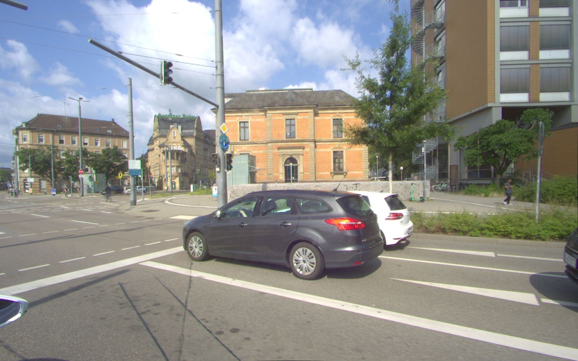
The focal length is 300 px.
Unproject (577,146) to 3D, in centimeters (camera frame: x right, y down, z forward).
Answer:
(2176, -290, 2231)

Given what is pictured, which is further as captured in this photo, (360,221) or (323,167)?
(323,167)

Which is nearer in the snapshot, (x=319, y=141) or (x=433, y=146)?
(x=433, y=146)

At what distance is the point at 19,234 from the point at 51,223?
3681mm

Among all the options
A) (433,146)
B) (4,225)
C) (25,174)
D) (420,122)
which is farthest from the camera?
(25,174)

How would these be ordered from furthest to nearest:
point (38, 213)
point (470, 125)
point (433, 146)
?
point (433, 146) > point (470, 125) > point (38, 213)

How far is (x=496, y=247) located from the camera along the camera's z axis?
7525 millimetres

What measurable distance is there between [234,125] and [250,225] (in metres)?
35.5

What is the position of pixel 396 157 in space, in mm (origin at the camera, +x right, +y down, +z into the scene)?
(3965, -1018, 10909)

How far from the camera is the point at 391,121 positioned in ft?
31.5

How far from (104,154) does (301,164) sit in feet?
207

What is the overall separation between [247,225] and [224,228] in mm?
583

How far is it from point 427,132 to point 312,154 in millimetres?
29017

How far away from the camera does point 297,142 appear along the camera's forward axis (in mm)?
38129

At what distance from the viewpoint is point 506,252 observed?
6.86 meters

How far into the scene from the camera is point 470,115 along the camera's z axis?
29246mm

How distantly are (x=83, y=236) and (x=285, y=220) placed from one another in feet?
27.5

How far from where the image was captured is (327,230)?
4.78 metres

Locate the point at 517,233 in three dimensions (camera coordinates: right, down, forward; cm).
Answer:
(619, 125, 802)

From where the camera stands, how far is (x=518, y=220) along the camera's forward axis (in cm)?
827

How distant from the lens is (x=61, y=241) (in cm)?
899

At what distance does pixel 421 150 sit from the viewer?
19.4m

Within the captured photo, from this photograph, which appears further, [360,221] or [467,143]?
[467,143]
